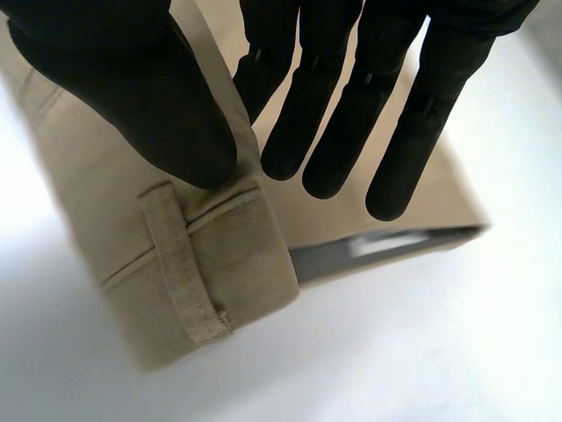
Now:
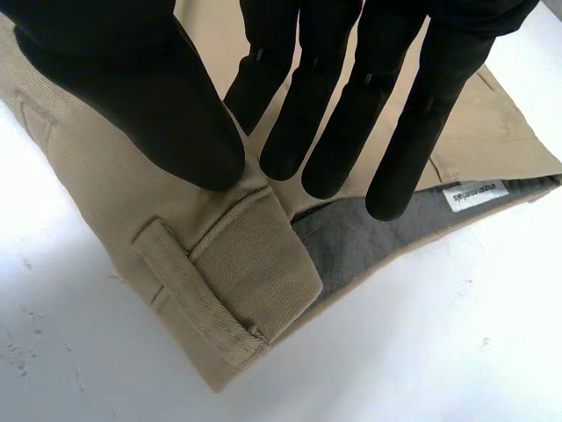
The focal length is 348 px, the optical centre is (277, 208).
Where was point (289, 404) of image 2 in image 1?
out of view
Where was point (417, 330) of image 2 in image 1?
[388, 387]
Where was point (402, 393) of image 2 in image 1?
out of view
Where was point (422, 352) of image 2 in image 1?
[389, 408]
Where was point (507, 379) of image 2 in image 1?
out of view
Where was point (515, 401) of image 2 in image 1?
out of view
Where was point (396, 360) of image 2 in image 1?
[366, 410]
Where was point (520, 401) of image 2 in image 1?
out of view
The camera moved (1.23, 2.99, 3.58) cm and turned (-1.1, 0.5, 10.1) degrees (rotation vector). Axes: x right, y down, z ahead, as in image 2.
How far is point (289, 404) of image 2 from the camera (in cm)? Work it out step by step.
Match in image 1: out of view, so can't triangulate
Estimated depth ≈ 14.2 cm
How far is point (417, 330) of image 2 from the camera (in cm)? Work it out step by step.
Match in image 1: (388, 387)
Lens distortion: small
With the camera's turn undone = (388, 387) rotated by (1.1, -0.5, -10.1) degrees = (412, 357)
Shift in y = 357 - 330 = 27 px
Pixels from centre = 357 - 208 = 149 px
Depth = (focal length · move down - pixels from centre · move ahead) / shift = (348 · 2.99 - 149 · 3.58) / 27 = (1040.52 - 533.42) / 27 = 507.1 / 27 = 18.8 cm
